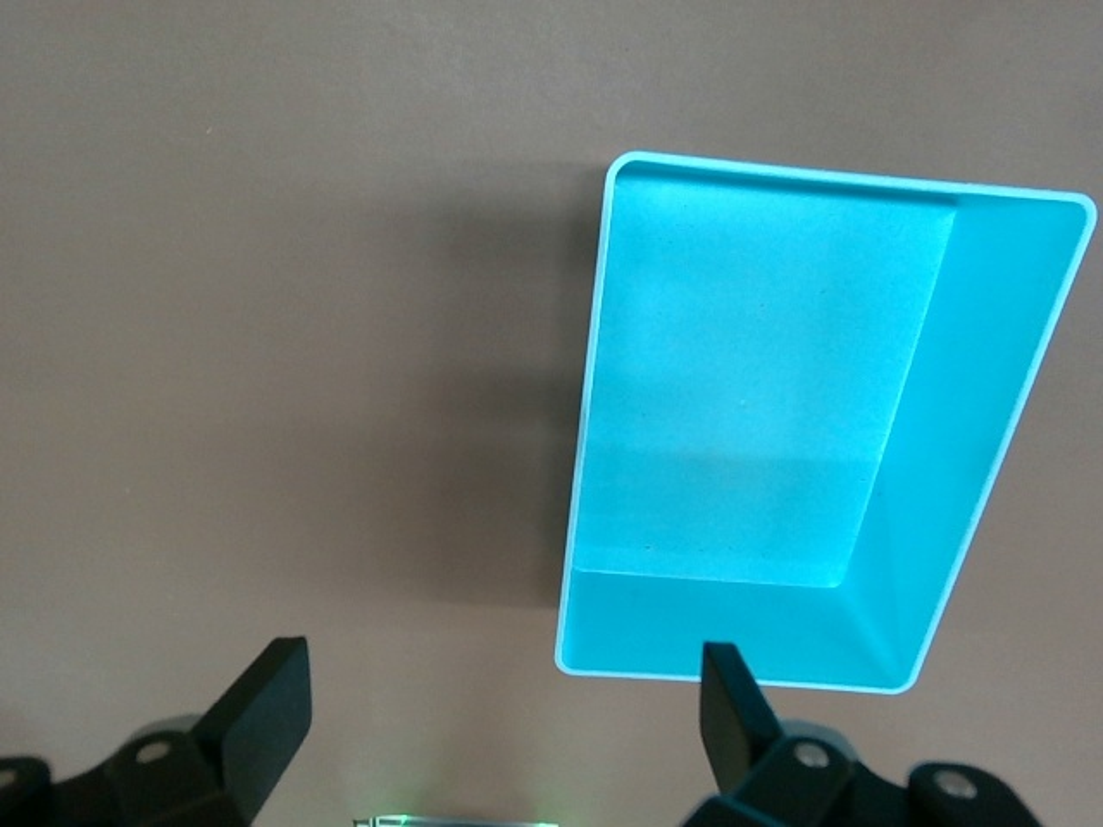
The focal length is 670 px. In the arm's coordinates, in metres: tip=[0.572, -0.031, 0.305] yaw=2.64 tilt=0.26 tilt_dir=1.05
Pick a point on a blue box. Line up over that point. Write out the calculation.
Blue box: pixel (817, 343)
Spot straight below the gripper: (535, 338)
Offset right in the picture: about 0.193 m
Offset up in the picture: about -0.006 m
Picture right, in the arm's axes = (cos(yaw), sin(yaw)) = (cos(2.64), sin(2.64)) = (-0.877, 0.481)
Picture up, in the arm's axes = (-sin(yaw), cos(yaw)) = (-0.481, -0.877)
Move = offset right * picture right + offset up * picture up = 0.193 * (-0.877, 0.481) + (-0.006) * (-0.481, -0.877) = (-0.166, 0.098) m
New position = tip + move = (0.572, -0.031) + (-0.166, 0.098) = (0.406, 0.067) m
Distance to move = sqrt((-0.166)^2 + 0.098^2) = 0.193 m
Lined up already (within 0.02 m)? 0.193 >= 0.02, so no
